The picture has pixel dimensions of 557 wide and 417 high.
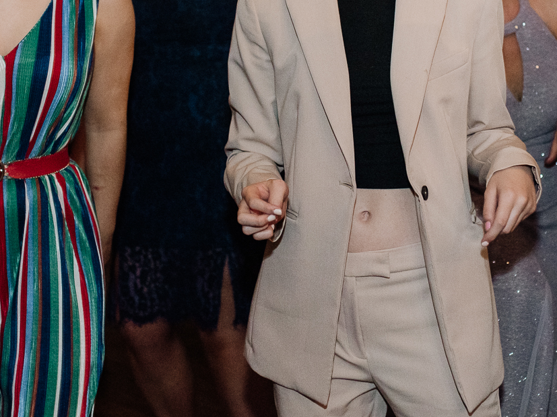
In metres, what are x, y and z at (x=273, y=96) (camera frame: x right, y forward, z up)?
(-0.01, 1.94, 0.19)

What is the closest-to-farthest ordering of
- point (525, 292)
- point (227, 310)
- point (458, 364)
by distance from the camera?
point (458, 364) → point (525, 292) → point (227, 310)

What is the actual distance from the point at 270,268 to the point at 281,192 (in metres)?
0.27

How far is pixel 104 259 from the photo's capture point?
2229 mm

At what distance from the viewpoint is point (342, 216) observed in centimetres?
183

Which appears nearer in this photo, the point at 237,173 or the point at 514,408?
the point at 237,173

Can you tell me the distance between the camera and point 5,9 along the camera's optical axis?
2.03 meters

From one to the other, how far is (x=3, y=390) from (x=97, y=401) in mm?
1813

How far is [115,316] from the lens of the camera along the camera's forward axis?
2.87m

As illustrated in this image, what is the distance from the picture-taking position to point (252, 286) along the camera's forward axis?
2829 millimetres

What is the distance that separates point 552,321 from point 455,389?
65 cm

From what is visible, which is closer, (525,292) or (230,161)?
(230,161)

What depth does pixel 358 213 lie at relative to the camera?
1.88 meters

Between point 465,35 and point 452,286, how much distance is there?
1.34ft

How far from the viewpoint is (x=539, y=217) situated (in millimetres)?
2561

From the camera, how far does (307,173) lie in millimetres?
1862

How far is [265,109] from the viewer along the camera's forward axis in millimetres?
1955

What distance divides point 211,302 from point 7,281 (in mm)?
838

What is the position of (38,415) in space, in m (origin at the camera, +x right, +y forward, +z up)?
(-0.44, 2.08, -0.38)

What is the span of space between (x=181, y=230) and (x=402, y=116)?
42.1 inches

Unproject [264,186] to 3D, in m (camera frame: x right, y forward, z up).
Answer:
(-0.02, 1.74, 0.03)

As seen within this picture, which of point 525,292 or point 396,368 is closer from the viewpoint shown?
point 396,368

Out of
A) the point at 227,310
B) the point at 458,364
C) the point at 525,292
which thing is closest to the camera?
the point at 458,364
